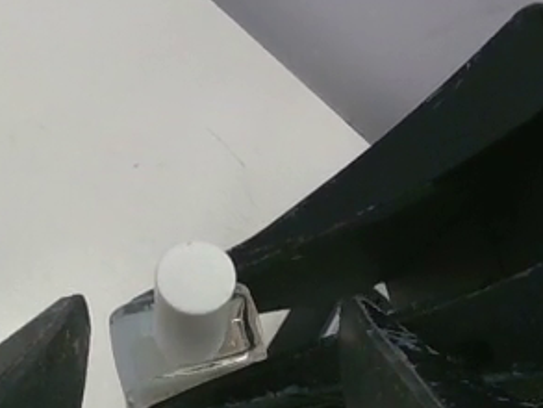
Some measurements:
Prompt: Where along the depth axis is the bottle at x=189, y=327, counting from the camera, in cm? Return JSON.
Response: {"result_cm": 14.7}

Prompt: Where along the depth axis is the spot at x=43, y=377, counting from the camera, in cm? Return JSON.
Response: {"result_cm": 10.8}

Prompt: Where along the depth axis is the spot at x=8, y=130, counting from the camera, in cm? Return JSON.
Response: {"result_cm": 56.5}

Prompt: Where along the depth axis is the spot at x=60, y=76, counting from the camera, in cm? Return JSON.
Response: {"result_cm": 61.2}

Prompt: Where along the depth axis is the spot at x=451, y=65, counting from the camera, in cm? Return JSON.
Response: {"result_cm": 73.5}

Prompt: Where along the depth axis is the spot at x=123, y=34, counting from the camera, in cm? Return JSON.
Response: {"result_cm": 66.6}

